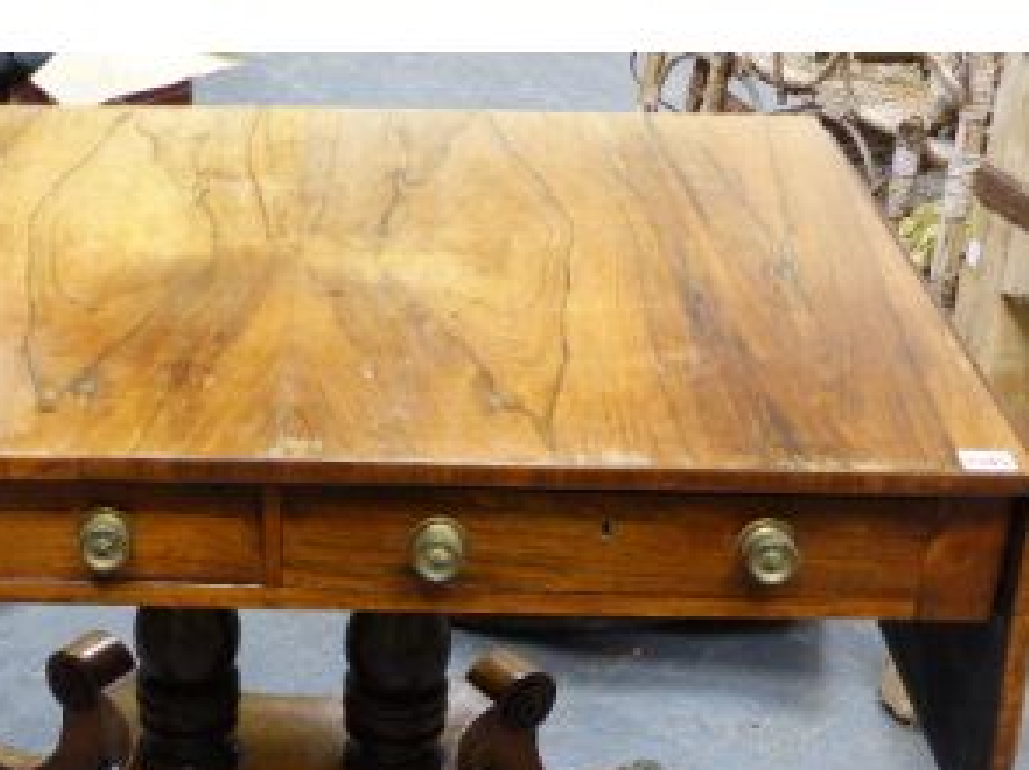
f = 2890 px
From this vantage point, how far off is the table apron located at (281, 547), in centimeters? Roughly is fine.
183 centimeters or so.
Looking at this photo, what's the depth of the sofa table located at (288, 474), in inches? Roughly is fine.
70 inches.
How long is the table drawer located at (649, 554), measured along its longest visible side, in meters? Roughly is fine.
0.45 meters, roughly.
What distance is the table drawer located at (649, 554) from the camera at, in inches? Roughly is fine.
It's roughly 72 inches from the lens.
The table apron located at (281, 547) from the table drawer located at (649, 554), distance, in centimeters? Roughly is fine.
Estimated: 23 centimeters.
